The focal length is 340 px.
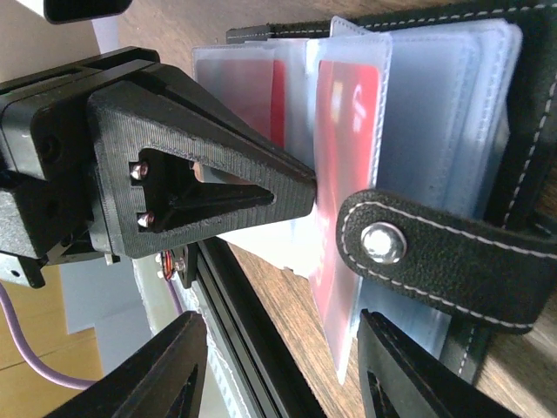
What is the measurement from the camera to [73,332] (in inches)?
118.34

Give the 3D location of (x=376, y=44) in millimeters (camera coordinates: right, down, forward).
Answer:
(21, -34, 71)

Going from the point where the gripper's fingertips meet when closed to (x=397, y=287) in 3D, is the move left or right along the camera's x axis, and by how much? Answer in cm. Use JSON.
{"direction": "right", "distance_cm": 2.5}

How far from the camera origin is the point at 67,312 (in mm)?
3048

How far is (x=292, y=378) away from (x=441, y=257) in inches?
7.01

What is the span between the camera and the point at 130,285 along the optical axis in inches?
128.70

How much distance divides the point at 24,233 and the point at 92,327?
355.8 cm

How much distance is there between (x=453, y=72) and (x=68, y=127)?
10.2cm

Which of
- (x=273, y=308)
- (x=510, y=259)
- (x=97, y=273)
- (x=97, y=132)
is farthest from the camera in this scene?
(x=97, y=273)

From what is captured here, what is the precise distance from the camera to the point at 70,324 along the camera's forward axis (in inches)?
118.81

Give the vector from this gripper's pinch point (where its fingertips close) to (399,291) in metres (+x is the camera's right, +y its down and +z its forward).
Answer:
(0.026, -0.016, -0.020)

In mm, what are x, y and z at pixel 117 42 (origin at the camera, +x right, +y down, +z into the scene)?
(-224, -235, 475)

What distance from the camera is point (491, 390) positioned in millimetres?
91

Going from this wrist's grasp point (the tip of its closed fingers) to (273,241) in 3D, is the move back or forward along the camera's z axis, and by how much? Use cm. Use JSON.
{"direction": "forward", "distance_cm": 6.1}

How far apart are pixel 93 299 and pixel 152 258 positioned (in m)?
3.094

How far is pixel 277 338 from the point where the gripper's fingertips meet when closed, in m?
0.135

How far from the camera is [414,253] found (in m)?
0.071

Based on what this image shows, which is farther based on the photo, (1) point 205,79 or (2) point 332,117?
(1) point 205,79

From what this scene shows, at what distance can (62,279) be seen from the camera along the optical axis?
126.17 inches

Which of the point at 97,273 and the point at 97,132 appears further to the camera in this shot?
the point at 97,273

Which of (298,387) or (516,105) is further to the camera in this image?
(298,387)

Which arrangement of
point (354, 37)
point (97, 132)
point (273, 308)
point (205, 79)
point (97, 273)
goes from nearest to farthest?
1. point (354, 37)
2. point (97, 132)
3. point (205, 79)
4. point (273, 308)
5. point (97, 273)

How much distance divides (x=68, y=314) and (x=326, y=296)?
3.614m

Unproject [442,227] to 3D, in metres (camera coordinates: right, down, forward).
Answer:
(0.033, 0.004, 0.067)

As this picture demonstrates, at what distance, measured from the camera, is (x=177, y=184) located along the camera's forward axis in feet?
0.485

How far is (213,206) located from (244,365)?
17.3cm

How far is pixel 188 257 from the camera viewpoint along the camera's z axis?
314 millimetres
